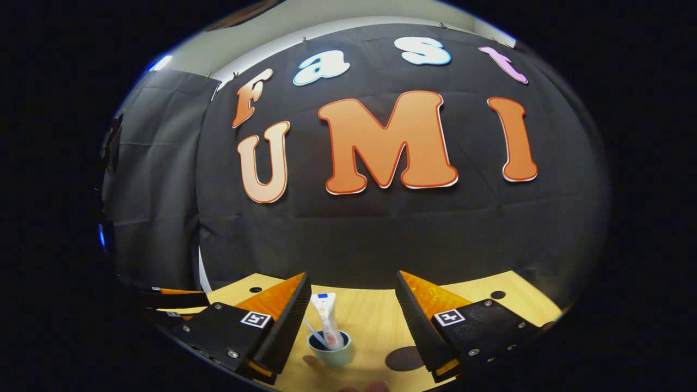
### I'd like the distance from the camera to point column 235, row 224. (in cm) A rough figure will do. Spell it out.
Sixty centimetres

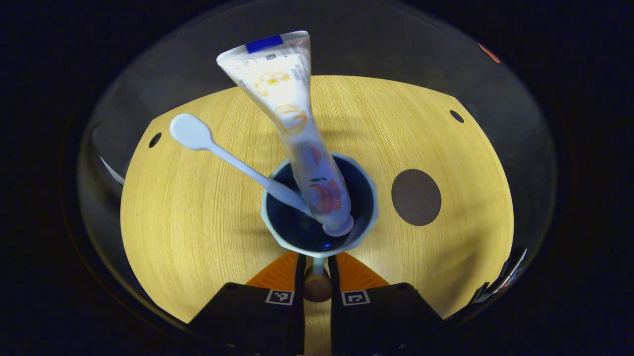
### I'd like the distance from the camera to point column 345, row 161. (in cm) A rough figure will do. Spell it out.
Twelve centimetres

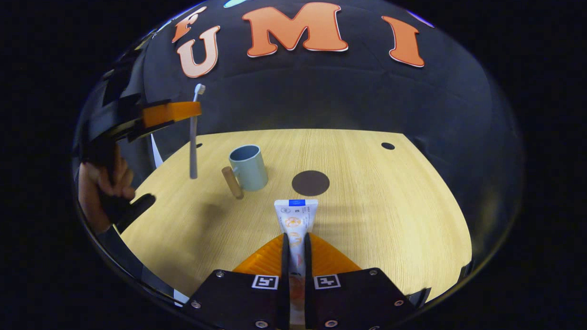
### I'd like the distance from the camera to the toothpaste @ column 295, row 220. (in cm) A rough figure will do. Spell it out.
Fifteen centimetres

